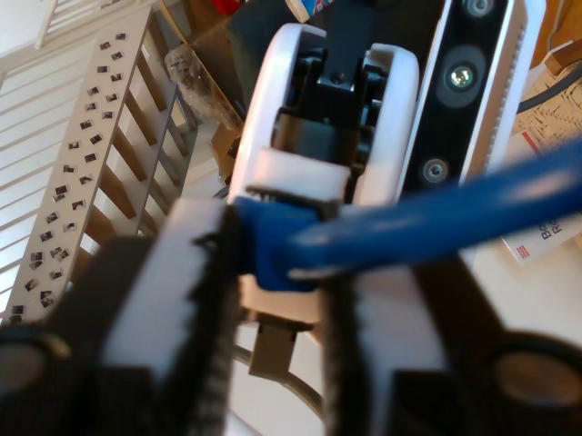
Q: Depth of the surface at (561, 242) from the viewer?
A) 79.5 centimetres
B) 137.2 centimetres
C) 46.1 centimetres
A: B
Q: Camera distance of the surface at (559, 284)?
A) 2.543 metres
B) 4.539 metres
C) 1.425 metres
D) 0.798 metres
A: C
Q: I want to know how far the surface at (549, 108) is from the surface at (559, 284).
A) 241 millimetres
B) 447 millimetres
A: B
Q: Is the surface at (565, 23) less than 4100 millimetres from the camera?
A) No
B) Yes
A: B
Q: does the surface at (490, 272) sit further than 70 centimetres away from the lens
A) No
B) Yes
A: B
